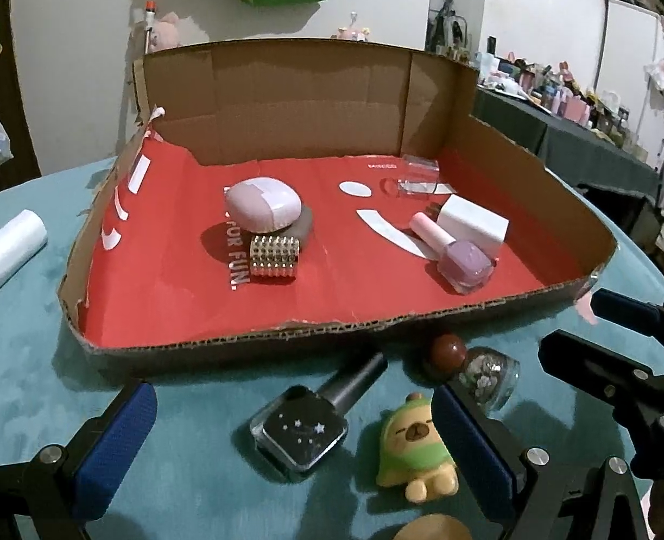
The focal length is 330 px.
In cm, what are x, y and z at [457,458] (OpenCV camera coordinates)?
(4.0, 5.6, 8.5)

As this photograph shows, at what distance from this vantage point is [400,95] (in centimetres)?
34.3

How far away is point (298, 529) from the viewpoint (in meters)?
0.108

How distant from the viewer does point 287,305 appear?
19.8 cm

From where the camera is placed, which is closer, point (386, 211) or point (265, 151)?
point (386, 211)

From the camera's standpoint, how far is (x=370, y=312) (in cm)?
20.1

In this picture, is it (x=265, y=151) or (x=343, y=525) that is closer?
(x=343, y=525)

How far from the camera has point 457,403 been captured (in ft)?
0.306

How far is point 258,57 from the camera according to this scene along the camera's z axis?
277 mm

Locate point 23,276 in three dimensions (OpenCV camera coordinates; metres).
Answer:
(-0.252, 0.001, 0.189)

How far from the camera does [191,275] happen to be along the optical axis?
205 mm

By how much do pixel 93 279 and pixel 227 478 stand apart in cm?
11.3

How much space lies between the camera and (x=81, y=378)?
14.0 cm

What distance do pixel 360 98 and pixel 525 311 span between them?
269 millimetres

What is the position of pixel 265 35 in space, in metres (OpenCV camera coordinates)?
(-0.222, -0.901, 1.033)

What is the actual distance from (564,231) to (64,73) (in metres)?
1.578

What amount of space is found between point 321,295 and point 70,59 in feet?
4.757

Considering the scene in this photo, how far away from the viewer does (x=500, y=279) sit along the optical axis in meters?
0.243

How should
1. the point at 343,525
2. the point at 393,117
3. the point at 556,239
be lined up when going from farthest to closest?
the point at 393,117
the point at 556,239
the point at 343,525

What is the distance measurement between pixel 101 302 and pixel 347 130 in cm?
30.8

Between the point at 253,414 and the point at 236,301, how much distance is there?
73 millimetres

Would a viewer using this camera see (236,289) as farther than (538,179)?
No

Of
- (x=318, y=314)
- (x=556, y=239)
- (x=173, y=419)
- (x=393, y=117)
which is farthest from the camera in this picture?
(x=393, y=117)
